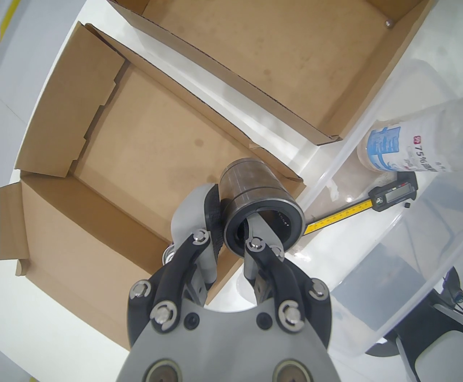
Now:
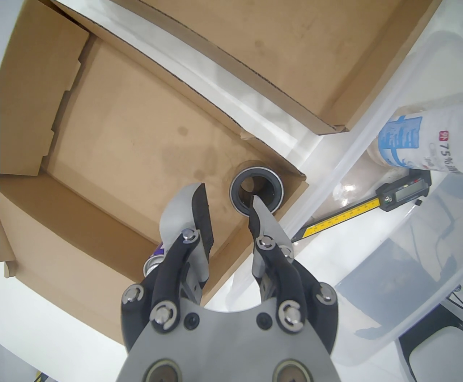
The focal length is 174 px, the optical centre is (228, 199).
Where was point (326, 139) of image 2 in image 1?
[322, 148]
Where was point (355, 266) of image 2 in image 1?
[354, 265]
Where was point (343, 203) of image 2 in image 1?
[340, 204]
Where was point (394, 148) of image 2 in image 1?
[380, 153]
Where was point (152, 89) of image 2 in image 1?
[175, 107]
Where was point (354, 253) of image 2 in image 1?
[353, 251]
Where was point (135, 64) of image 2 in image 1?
[162, 86]
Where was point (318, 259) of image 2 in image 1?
[320, 258]
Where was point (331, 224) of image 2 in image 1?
[329, 222]
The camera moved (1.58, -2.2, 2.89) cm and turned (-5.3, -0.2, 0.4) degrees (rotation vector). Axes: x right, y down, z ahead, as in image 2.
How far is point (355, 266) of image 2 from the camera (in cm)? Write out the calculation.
In image 1: (354, 265)
Lens distortion: too large to triangulate
Estimated depth ≈ 25.8 cm
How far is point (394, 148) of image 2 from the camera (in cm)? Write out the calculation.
In image 1: (380, 153)
Lens distortion: too large to triangulate
Estimated depth ≈ 16.0 cm
